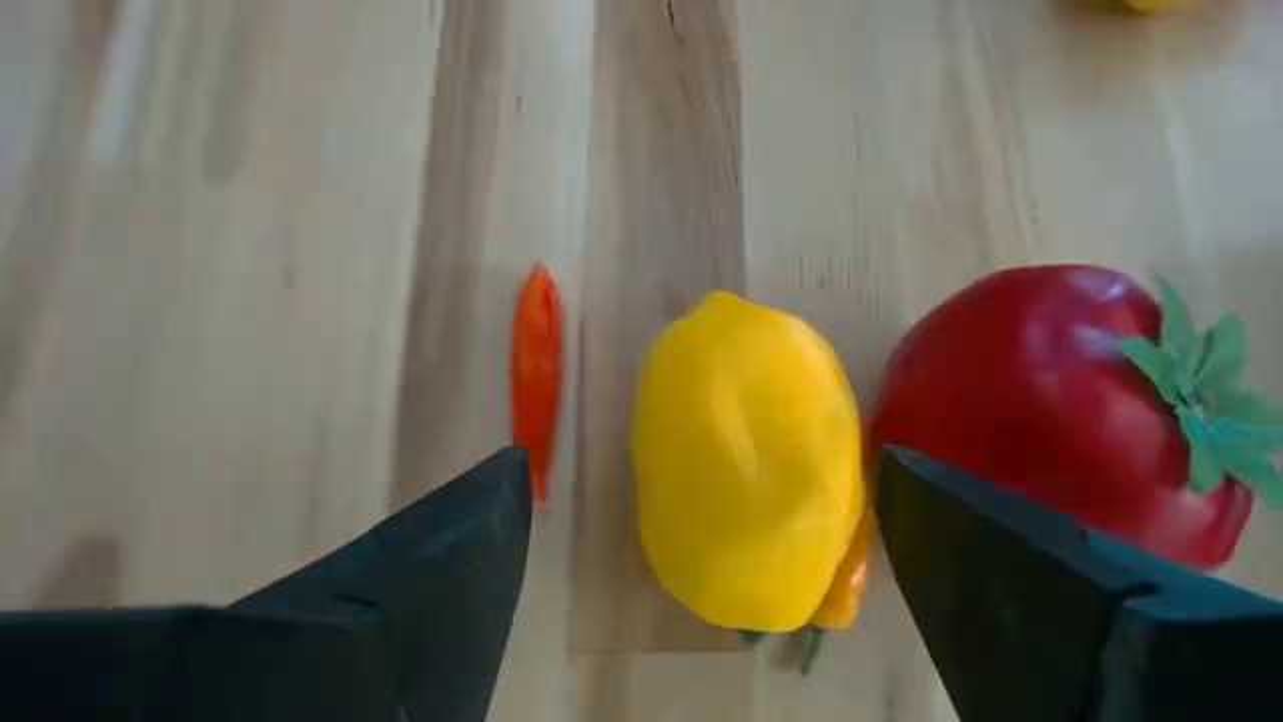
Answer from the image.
If the camera image were flipped horizontally, on which side of the small red pepper at (536, 378) would the green-topped tomato at (1059, 410) appear, right or left?
[a] right
[b] left
Answer: b
If you swept your gaze across the photo from one side edge to the other, which edge, right or left, should you start from to reach the green-topped tomato at (1059, 410) as late as possible?
[a] left
[b] right
Answer: a
If the two objects switched spots, which would shift left in the camera's view, the small red pepper at (536, 378) or the oval lemon?
[a] the oval lemon
[b] the small red pepper
Answer: a
